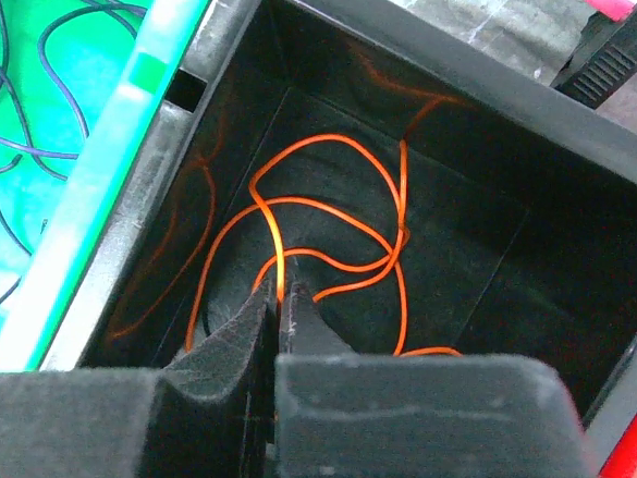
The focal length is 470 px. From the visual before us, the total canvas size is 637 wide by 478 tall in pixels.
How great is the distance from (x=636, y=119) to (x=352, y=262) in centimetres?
11.5

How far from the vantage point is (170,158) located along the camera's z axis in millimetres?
96

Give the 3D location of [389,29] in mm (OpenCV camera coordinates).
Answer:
(14, -42, 94)

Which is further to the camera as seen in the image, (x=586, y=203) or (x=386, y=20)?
(x=586, y=203)

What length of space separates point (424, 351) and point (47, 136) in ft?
0.529

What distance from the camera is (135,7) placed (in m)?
0.162

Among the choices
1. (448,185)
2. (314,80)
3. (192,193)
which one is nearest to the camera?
(192,193)

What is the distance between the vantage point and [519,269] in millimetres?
159

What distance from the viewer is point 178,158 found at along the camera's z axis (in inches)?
3.80

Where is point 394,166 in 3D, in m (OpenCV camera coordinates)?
(0.028, -0.027, 0.172)

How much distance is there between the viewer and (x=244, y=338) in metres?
0.095

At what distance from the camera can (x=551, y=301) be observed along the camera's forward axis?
13.3cm

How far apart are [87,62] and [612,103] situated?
0.192m

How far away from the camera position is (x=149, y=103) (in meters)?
0.096

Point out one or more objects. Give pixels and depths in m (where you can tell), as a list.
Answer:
- black bin (487, 94): 0.095 m
- orange cable (329, 205)

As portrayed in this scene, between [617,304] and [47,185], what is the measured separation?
0.605 ft

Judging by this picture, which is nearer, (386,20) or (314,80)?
(386,20)

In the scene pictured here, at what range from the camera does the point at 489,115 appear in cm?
9.9
